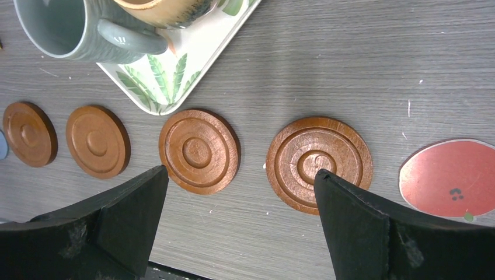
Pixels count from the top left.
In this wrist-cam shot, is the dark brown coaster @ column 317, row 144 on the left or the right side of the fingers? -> Right
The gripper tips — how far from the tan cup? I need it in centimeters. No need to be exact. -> About 15 cm
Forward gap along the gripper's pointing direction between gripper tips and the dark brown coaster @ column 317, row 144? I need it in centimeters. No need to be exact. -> About 8 cm
